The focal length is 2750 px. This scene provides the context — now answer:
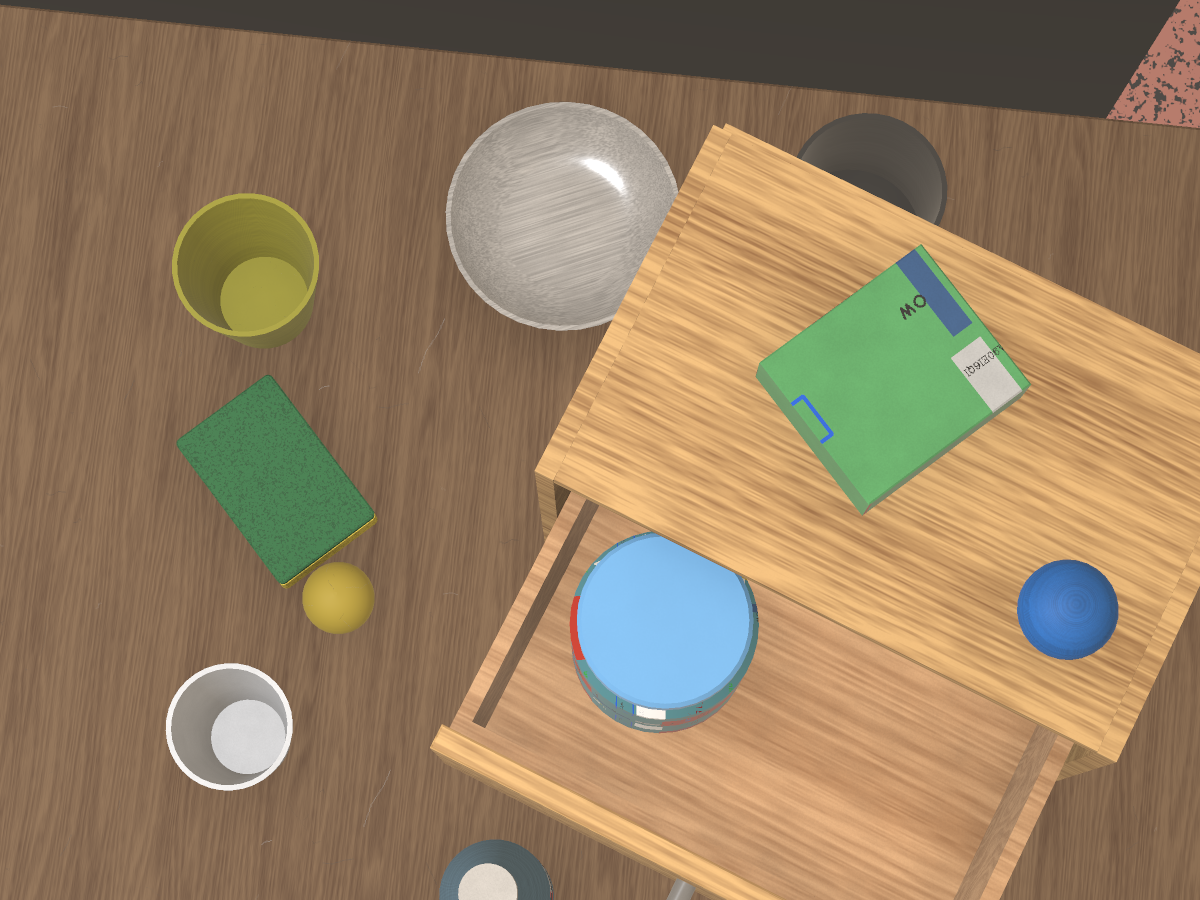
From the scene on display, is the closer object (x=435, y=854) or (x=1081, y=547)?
(x=1081, y=547)

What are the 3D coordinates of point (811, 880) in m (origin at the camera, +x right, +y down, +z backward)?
(0.104, 0.211, -1.345)

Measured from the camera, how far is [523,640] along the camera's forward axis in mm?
1324

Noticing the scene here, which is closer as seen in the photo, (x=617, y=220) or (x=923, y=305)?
(x=923, y=305)

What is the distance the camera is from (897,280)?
4.026 feet

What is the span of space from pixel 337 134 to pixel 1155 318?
0.516 metres

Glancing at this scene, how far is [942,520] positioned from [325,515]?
0.504 metres

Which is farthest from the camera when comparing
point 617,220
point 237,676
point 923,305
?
point 617,220

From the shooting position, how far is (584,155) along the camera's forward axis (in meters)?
1.692

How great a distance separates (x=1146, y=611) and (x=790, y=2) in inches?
43.28

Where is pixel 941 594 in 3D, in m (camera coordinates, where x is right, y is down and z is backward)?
(0.154, 0.065, -1.237)

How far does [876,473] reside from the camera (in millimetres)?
1212

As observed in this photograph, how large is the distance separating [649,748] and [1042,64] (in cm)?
113.4

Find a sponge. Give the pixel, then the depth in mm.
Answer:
(277,481), 1637 mm

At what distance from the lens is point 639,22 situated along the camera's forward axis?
91.73 inches

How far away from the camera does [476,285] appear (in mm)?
1655

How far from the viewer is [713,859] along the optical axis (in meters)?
1.251

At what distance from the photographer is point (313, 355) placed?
5.505 ft
